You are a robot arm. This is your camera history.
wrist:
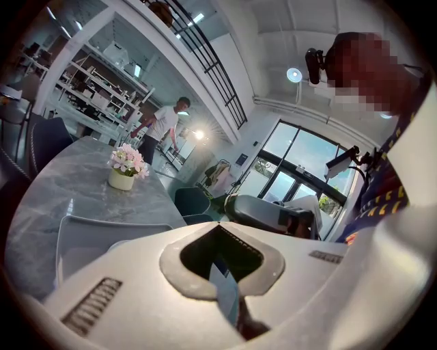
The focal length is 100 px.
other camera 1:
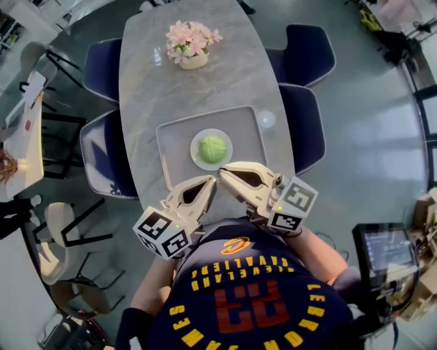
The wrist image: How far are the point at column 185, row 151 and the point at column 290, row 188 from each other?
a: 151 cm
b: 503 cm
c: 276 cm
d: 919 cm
b: 503 cm
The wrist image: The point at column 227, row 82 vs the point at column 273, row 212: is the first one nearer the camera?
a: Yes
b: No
b: No
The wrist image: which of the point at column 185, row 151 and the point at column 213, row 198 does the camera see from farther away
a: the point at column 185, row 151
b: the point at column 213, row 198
a: the point at column 185, row 151
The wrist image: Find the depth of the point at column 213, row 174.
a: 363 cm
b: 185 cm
a: 363 cm
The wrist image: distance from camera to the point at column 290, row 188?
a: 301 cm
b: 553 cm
a: 301 cm
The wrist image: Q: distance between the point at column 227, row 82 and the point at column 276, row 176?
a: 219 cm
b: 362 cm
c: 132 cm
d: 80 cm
b: 362 cm
